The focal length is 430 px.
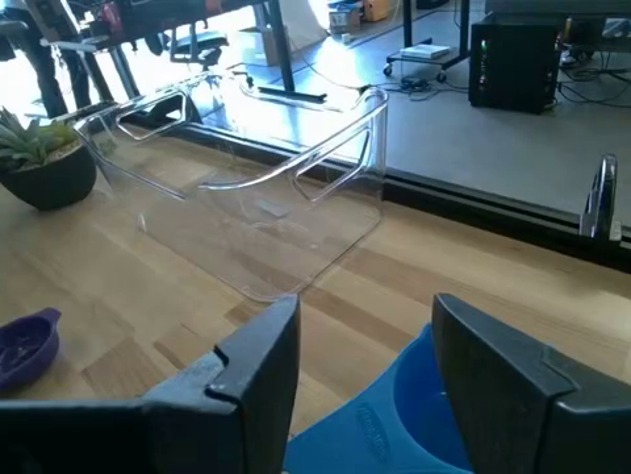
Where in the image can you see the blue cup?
(409,415)

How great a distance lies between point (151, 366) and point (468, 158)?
224.2 cm

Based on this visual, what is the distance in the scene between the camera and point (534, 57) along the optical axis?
8.056ft

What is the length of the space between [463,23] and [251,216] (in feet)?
12.537

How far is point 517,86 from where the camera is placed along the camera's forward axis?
8.514 feet

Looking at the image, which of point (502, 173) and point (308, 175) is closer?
point (308, 175)

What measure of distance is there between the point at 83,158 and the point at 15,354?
258 millimetres

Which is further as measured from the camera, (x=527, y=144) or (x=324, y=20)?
(x=324, y=20)

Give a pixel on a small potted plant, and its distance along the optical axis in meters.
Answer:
[28,156], 0.452 meters

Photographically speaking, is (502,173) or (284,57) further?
(284,57)

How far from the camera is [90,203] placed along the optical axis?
50.1 cm

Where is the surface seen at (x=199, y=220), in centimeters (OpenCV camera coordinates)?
(-8.1, -1.1, 30.1)

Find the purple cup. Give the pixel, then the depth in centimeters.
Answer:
(9, 354), 30.5 centimeters

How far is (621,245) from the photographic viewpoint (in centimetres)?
28.1

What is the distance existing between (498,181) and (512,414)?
2185mm

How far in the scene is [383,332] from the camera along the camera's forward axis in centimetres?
28.1

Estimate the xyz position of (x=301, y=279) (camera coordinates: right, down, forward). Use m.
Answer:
(-0.010, 0.034, 0.337)

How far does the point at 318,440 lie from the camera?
0.610 feet

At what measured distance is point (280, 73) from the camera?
3471 mm

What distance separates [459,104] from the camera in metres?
2.868
